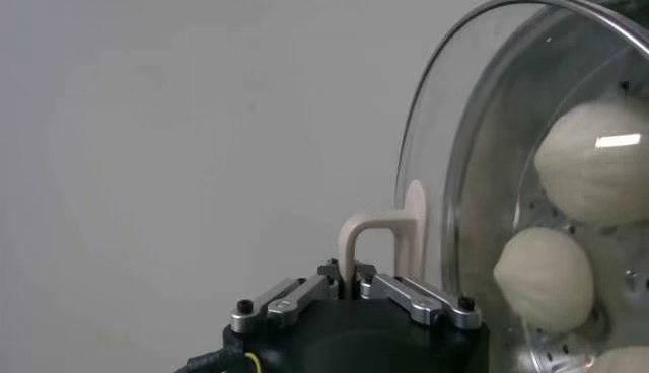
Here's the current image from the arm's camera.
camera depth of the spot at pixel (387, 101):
19 inches
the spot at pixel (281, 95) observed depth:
19 inches
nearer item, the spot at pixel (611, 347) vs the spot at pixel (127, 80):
the spot at pixel (611, 347)
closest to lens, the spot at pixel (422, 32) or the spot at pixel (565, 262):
the spot at pixel (565, 262)
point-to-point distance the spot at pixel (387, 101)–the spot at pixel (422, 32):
4 inches
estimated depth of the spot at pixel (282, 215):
20 inches
